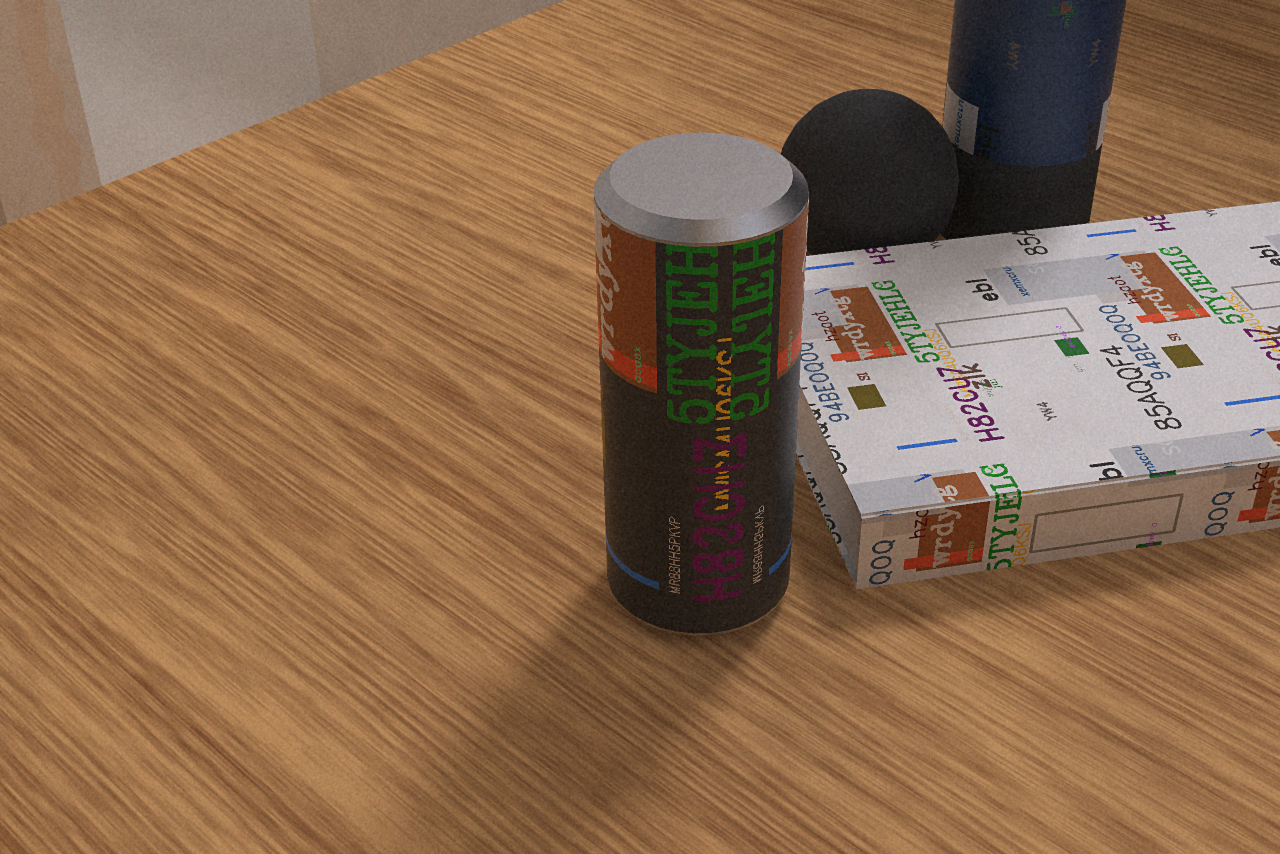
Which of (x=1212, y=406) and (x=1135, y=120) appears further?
(x=1135, y=120)

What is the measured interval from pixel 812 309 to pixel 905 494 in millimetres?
100

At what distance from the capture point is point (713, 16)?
2.703ft

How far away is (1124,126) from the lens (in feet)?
2.366

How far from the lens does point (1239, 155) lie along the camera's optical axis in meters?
0.698

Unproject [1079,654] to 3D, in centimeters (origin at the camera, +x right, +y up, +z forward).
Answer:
(12.2, -6.3, 46.3)

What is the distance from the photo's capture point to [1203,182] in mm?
680

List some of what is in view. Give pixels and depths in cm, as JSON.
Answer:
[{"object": "can", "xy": [699, 376], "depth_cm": 41.3}]

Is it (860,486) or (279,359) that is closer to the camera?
(860,486)

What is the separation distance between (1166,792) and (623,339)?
17.9 cm

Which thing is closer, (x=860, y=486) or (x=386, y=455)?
(x=860, y=486)

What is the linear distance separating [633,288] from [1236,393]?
21.6 cm

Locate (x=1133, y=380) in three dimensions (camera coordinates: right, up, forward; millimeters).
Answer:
(154, 14, 521)

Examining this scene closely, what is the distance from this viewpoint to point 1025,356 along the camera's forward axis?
53.2cm

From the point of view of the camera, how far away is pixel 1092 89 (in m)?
0.597

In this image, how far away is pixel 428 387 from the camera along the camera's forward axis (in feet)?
1.876

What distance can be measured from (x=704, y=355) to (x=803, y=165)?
0.668 ft

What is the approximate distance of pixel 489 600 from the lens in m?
0.485
